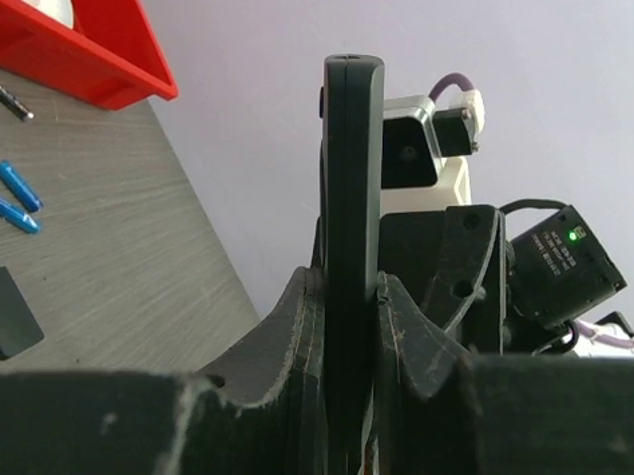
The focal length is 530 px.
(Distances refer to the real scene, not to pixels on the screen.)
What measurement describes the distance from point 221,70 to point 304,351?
2.379 ft

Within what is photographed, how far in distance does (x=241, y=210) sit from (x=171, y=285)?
226 mm

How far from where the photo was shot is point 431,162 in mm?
255

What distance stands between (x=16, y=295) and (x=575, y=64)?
28.31 inches

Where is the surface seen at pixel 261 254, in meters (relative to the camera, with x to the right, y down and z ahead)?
(-0.080, 0.025, 0.785)

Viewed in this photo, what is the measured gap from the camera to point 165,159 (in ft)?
2.332

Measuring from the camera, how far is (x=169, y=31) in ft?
2.476

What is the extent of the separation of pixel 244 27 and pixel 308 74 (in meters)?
0.112

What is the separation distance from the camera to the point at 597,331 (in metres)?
0.454

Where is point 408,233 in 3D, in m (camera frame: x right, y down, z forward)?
(0.043, -0.002, 0.246)

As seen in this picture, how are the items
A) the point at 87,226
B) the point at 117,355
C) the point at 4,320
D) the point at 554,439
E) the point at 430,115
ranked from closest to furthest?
1. the point at 554,439
2. the point at 430,115
3. the point at 4,320
4. the point at 117,355
5. the point at 87,226

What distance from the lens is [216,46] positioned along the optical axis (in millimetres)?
751

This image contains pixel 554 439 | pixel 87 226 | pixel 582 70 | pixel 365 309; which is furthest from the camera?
pixel 582 70

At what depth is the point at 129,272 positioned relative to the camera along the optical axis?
511 millimetres

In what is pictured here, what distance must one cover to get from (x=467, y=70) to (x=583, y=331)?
436 mm

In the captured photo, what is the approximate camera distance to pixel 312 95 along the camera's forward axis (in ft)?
2.451

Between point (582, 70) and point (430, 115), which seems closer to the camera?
point (430, 115)

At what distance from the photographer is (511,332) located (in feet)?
0.971

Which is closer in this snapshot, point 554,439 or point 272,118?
point 554,439

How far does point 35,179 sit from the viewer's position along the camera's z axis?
1.456ft

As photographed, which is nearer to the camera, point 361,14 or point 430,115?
point 430,115

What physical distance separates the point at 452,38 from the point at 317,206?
1.010ft

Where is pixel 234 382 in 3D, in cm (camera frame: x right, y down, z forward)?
(-1.1, 2.0, 7.6)
